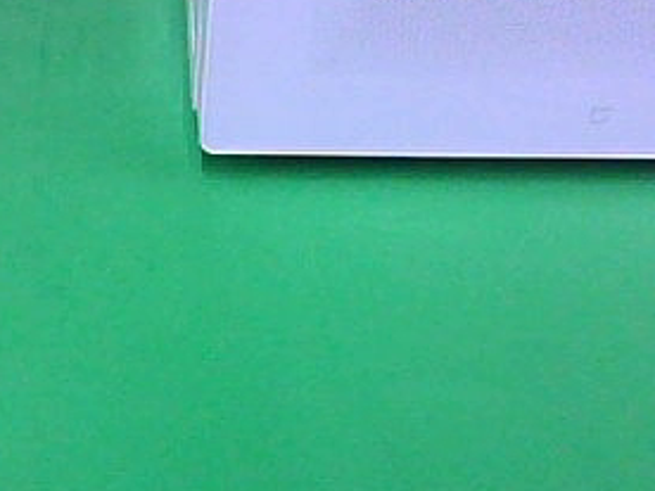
Q: Measure the spot at x=371, y=217 to the green mat at x=1, y=366, straight line. Measure in cm. Answer in JSON.
A: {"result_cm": 17.0}
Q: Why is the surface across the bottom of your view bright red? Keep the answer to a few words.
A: It's green, not red.
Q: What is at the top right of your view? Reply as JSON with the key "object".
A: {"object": "pale lavender-white flat object with a rounded corner"}
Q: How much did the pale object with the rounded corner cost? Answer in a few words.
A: Can't tell from the photo.
Q: Range to the spot at x=371, y=217 (cm)? Answer in JSON.
A: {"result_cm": 50.6}
